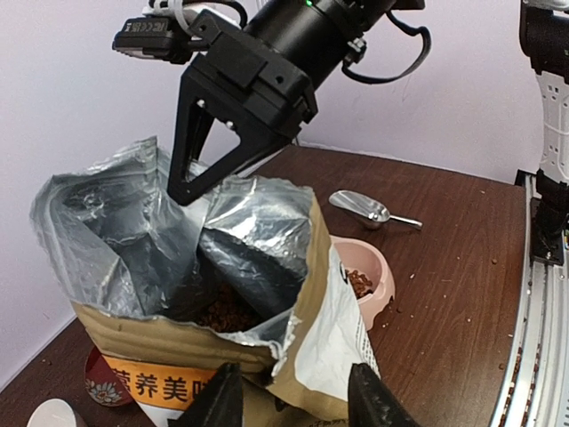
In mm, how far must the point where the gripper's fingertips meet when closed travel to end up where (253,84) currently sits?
117

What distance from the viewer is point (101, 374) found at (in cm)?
38.1

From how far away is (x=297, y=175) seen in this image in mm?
781

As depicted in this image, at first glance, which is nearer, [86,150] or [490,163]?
[86,150]

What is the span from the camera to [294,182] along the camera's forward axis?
0.751 meters

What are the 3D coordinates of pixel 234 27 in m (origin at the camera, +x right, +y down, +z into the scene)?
(-0.025, -0.085, 0.110)

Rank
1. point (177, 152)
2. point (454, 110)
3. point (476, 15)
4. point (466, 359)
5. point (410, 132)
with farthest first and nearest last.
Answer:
1. point (410, 132)
2. point (454, 110)
3. point (476, 15)
4. point (466, 359)
5. point (177, 152)

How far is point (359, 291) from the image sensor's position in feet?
1.443

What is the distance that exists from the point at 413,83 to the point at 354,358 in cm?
71.5

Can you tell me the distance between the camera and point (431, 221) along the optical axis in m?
0.544

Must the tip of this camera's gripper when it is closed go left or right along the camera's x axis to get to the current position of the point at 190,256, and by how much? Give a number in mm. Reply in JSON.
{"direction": "left", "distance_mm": 69}

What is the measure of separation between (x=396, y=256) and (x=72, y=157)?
2.111ft

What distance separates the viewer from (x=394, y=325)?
1.279ft

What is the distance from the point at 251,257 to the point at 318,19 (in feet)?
0.457

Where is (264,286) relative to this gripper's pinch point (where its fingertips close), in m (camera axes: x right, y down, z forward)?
(-0.019, -0.013, 0.090)

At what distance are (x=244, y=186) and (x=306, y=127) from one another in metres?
0.827

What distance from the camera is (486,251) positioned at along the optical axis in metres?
0.451

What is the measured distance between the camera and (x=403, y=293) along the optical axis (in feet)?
1.408

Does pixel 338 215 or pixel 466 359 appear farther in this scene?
pixel 338 215

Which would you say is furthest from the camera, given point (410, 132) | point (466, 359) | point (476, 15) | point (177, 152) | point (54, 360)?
point (410, 132)

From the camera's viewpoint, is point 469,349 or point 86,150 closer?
point 469,349

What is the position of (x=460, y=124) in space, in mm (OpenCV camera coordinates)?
(423, -247, 643)

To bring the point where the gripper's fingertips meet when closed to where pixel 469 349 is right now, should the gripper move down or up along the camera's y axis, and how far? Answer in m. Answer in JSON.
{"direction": "down", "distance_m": 0.117}

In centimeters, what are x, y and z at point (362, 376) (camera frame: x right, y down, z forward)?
(2.1, 4.6, 8.0)

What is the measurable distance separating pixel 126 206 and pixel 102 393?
383 millimetres

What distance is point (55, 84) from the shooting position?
40.2 cm
